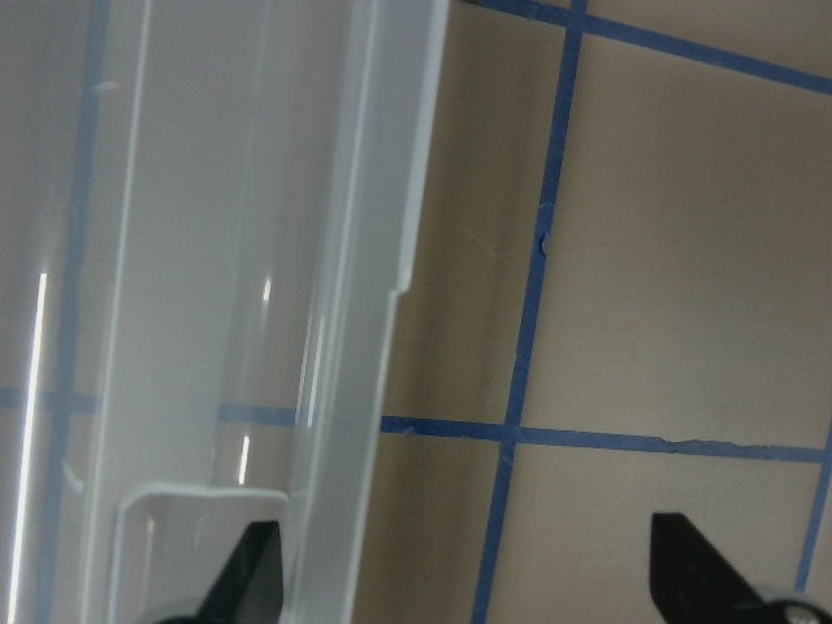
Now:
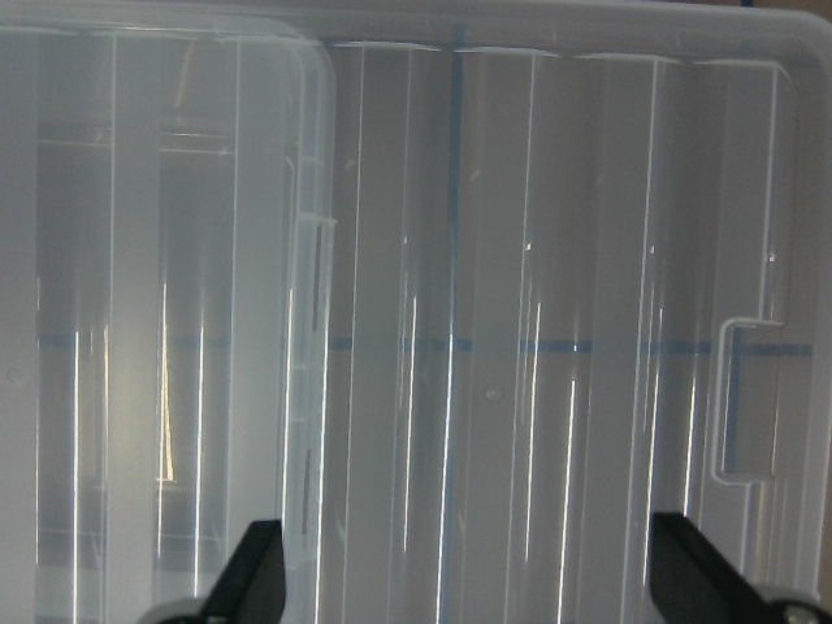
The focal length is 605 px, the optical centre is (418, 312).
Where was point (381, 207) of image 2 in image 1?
out of view
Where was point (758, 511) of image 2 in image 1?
out of view
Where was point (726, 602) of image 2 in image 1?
on the gripper
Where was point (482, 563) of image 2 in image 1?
out of view
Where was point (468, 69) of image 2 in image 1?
out of view
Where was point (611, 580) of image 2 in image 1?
out of view
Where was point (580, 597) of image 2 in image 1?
out of view
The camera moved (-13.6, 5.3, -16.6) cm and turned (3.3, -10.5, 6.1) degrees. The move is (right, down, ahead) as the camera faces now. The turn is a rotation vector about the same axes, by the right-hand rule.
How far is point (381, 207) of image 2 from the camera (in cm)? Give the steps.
Match in image 1: out of view, so can't triangulate
Depth ≈ 48.5 cm
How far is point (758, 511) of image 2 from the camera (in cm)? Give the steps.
Match in image 1: out of view, so can't triangulate
Depth ≈ 51.7 cm
